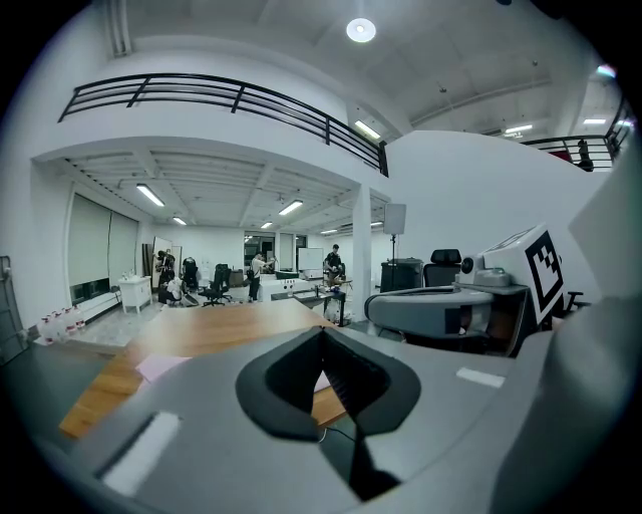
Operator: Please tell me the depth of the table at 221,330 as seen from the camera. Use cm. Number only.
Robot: 62.3
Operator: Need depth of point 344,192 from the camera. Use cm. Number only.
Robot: 342.2
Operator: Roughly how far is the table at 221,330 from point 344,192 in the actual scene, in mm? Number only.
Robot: 3526
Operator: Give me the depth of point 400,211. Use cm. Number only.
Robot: 176.1
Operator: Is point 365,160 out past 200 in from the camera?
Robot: No.
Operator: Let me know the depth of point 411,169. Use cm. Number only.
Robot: 256.7
